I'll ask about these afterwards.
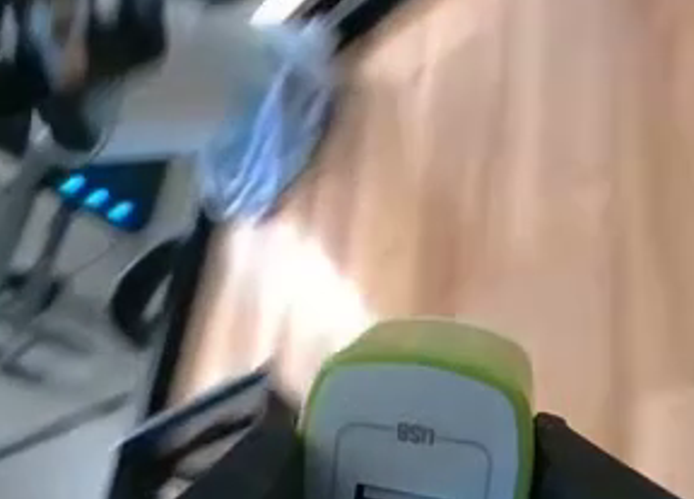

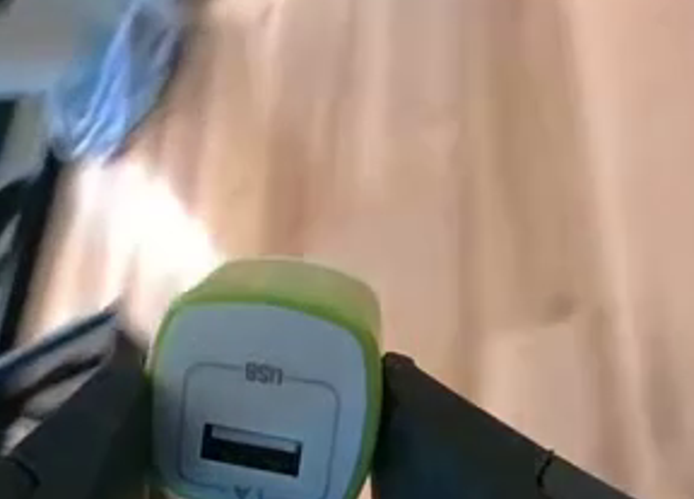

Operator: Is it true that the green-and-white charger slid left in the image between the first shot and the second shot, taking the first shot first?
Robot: yes
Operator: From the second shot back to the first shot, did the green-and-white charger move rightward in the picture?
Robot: yes
